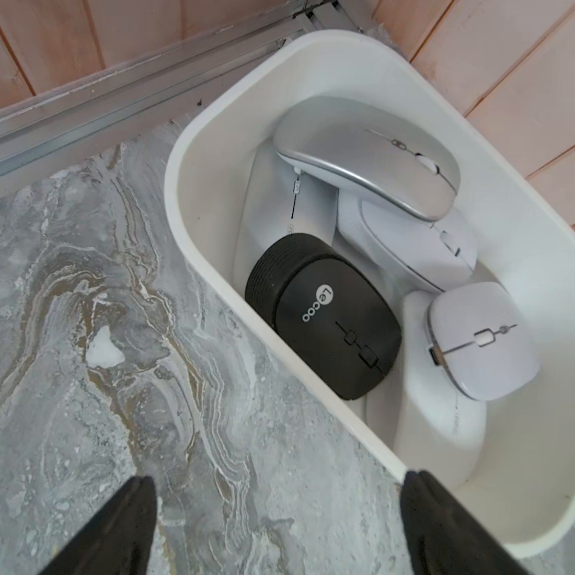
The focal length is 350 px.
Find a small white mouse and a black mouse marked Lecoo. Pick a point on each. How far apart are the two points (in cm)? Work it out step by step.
Small white mouse: pixel (484, 341), depth ≈ 18.2 cm
Black mouse marked Lecoo: pixel (324, 315), depth ≈ 18.0 cm
Offset in the image plane ≈ 8.4 cm
Depth offset = 18.2 - 18.0 = 0.2 cm
Distance = √(offset in the image plane² + depth offset²) = √(8.4² + 0.2²) = 8.4 cm
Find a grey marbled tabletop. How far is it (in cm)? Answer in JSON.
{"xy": [3, 346], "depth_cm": 18.1}
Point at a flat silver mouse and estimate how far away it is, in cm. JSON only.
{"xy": [367, 156], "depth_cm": 19.7}
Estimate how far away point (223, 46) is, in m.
0.288
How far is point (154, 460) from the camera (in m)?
0.185
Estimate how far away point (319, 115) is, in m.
0.211
